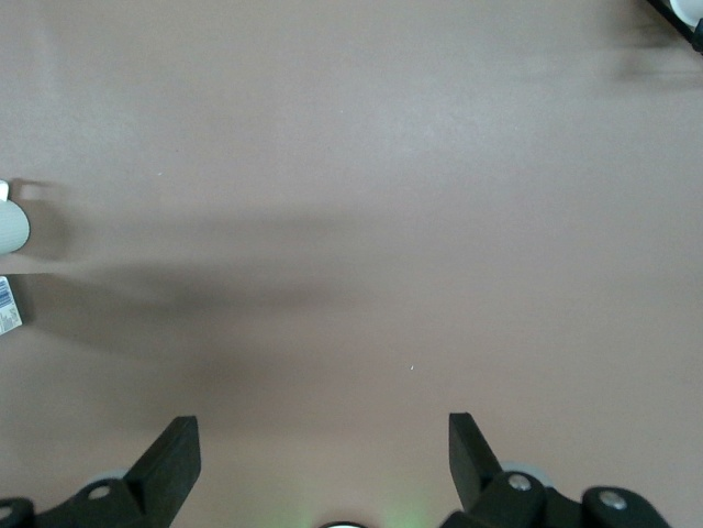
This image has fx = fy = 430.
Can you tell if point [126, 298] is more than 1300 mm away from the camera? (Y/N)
N
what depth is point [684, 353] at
601 mm from the camera.
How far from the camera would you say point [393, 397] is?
Point [393, 397] sits about 634 mm away.
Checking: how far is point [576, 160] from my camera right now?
542 mm from the camera.
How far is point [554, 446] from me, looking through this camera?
I'd say 644 mm.
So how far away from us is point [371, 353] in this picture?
About 618 mm from the camera.
